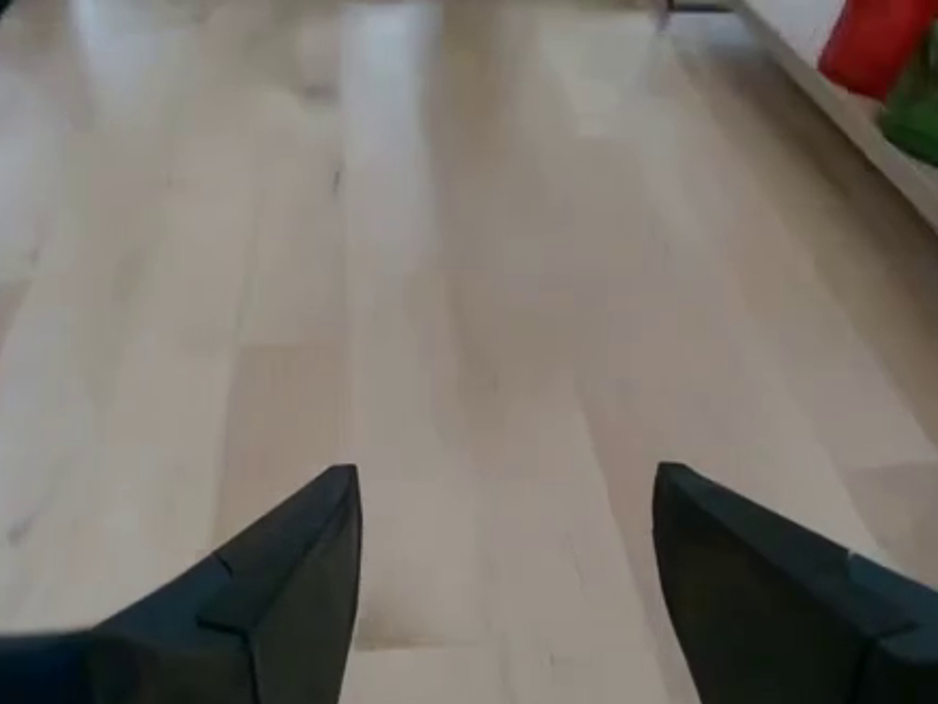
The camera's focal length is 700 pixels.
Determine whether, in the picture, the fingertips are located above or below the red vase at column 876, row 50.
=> Below.
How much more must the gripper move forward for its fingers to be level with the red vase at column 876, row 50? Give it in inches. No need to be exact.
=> 12 in.
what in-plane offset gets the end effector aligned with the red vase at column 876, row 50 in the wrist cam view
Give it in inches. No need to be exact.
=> Right: 9 in / up: 4 in.
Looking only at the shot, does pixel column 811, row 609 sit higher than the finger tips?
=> No.
